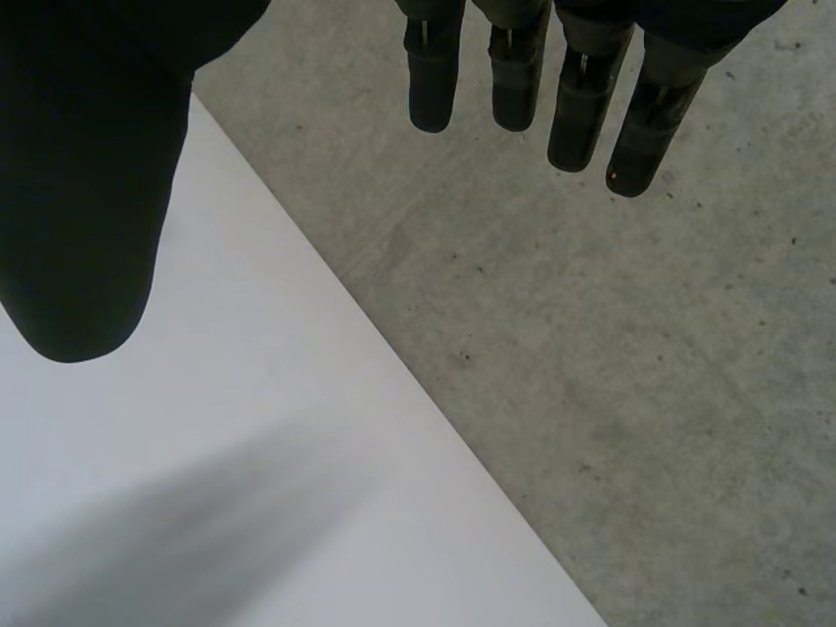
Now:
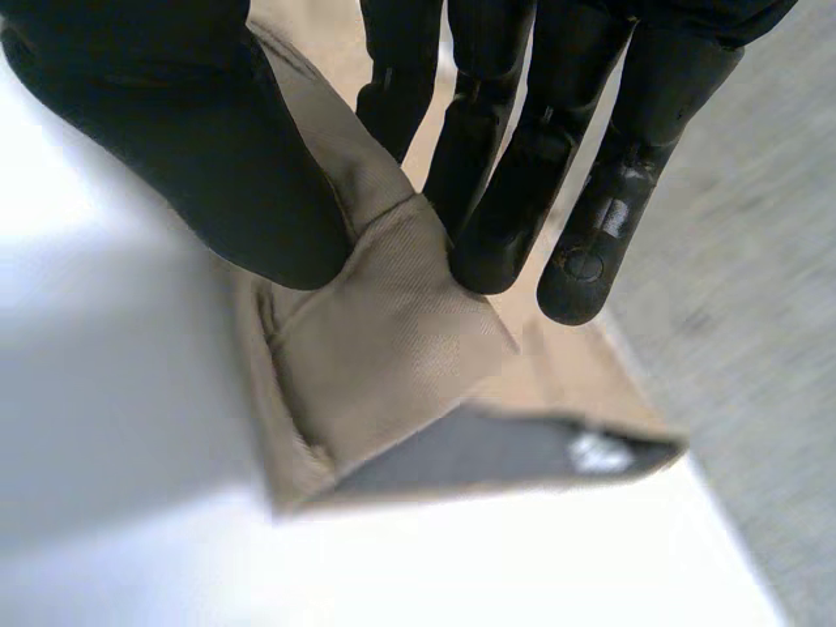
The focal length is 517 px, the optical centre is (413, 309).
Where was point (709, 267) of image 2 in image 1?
[464, 316]
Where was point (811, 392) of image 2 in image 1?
[541, 395]
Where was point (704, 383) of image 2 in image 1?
[477, 401]
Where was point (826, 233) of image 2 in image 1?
[527, 284]
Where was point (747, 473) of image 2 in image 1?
[516, 461]
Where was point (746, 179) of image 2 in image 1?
[474, 251]
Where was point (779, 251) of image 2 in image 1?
[503, 300]
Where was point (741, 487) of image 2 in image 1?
[514, 472]
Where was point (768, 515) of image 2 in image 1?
[533, 488]
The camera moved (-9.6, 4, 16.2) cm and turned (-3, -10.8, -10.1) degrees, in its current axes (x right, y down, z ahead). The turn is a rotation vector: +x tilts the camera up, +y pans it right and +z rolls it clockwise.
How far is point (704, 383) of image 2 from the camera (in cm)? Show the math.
In image 1: (477, 401)
Lens distortion: small
Corrected for the turn = (477, 401) rotated by (3, 10.8, 10.1) degrees = (562, 395)
Shift in x = 562 - 704 = -142 px
Pixels from centre = 562 - 413 = 149 px
Depth = (focal length × move right - pixels from centre × move ahead) / shift = (517 × (-9.6) - 149 × 16.2) / (-142) = (-4963.2 - 2413.8) / (-142) = -7377 / (-142) = 52.0 cm
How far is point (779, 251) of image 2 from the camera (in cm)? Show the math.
In image 1: (503, 300)
Lens distortion: small
Corrected for the turn = (503, 300) rotated by (3, 10.8, 10.1) degrees = (610, 297)
Shift in x = 610 - 779 = -169 px
Pixels from centre = 610 - 413 = 197 px
Depth = (focal length × move right - pixels from centre × move ahead) / shift = (517 × (-9.6) - 197 × 16.2) / (-169) = (-4963.2 - 3191.4) / (-169) = -8154.6 / (-169) = 48.3 cm
